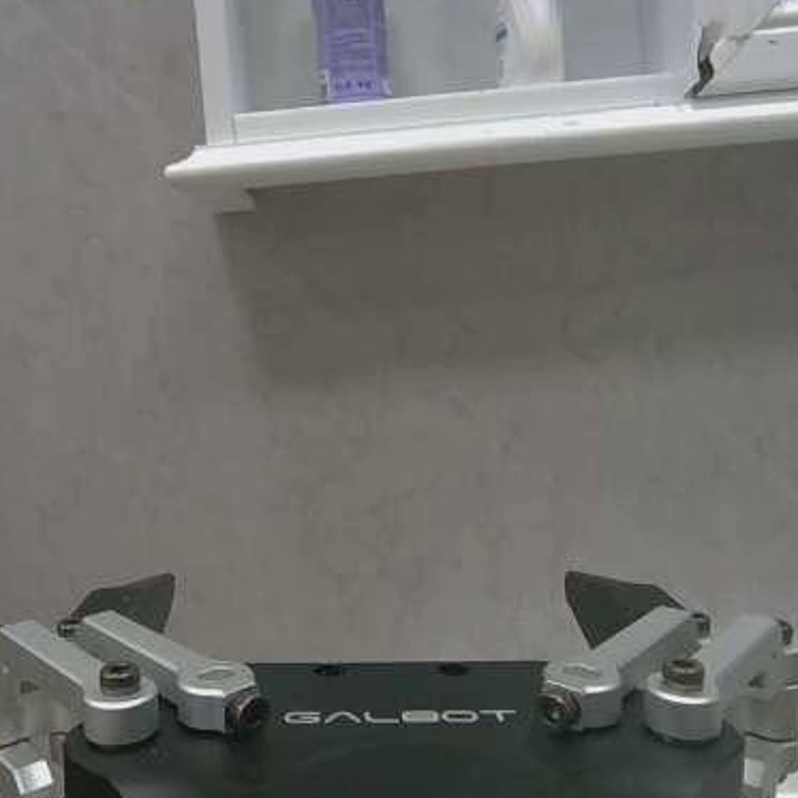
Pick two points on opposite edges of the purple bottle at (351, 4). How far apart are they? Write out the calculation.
Real size ~ 4.0 cm
Edges: (315, 7), (382, 2)
Apparent size = sqrt((382 - 315)**2 + (7 - 2)**2) = 67 px
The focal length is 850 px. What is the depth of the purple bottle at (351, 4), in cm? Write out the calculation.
Depth = focal length * real size / apparent size = 850 * 4.0 / 67 = 50.7 cm
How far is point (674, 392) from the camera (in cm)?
58.6
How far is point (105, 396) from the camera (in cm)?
62.4
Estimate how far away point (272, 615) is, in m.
0.627
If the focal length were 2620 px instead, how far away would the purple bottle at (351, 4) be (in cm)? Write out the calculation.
Depth = focal length * real size / apparent size = 2620 * 4.0 / 67 = 156.4 cm
